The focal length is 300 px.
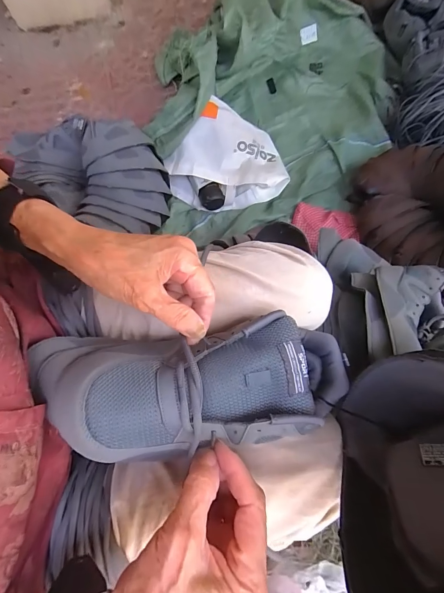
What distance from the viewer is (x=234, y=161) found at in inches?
30.27

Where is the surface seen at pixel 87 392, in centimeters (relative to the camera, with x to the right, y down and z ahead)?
(-9.7, 6.9, 21.8)

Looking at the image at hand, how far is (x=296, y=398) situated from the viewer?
0.248 meters

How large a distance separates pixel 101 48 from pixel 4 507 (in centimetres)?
110.1

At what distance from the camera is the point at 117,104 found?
86.7 cm

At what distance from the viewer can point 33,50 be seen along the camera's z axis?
0.860 metres

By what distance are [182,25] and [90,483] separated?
117.9cm

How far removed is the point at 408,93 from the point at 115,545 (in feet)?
3.729

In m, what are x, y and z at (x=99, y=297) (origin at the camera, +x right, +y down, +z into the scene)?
(-0.124, 0.001, 0.306)

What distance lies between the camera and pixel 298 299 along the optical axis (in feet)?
1.000

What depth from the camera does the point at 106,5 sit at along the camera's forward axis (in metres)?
0.861

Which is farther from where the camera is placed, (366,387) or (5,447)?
(366,387)

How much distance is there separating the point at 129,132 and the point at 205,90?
0.258 metres

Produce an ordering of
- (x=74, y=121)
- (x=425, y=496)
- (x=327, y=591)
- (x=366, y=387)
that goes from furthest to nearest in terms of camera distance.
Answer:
(x=74, y=121) → (x=327, y=591) → (x=366, y=387) → (x=425, y=496)

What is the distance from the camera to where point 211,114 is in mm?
752

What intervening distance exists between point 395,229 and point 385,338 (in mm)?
445

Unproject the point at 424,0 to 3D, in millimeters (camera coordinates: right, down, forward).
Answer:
(554, -807, 825)

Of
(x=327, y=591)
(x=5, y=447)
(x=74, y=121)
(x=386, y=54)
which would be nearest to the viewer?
(x=5, y=447)

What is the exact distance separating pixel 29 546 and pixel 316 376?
0.935ft

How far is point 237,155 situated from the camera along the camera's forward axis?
2.527 ft

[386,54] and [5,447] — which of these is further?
[386,54]

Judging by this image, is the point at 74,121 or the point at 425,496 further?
the point at 74,121

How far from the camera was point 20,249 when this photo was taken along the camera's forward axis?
0.256m
